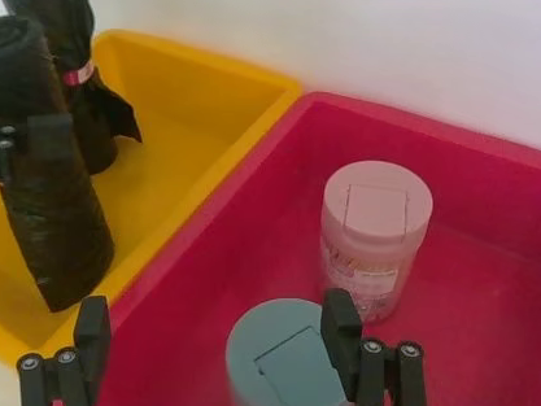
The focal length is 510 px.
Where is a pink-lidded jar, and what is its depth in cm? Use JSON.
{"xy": [376, 201], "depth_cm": 23.9}
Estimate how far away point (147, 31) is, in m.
0.418
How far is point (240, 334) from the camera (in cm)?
19.8
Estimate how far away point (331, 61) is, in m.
0.329
